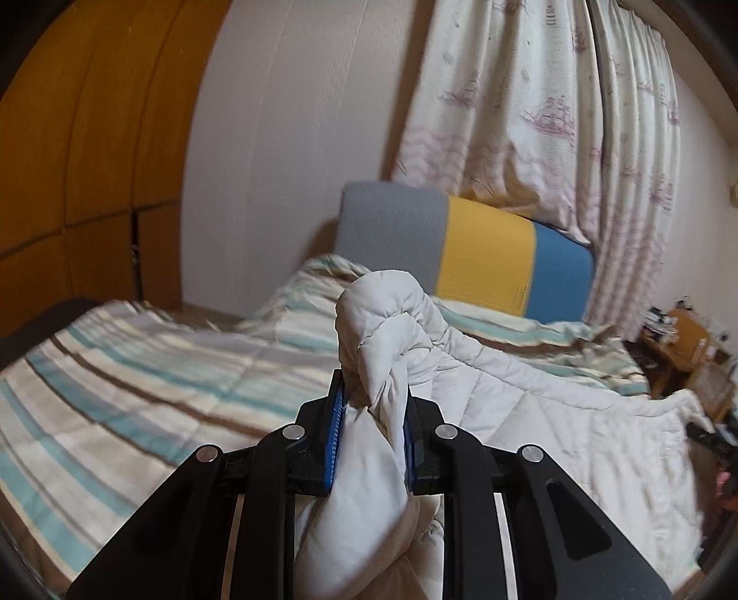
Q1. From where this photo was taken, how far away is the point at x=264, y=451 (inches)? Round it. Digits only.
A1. 3

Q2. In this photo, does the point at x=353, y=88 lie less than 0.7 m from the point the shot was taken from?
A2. no

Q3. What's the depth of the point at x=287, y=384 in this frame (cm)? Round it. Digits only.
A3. 41

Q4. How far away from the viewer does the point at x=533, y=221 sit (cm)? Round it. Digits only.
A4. 105

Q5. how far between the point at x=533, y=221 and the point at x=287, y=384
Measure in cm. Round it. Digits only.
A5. 115

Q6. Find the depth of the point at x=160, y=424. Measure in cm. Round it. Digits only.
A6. 28

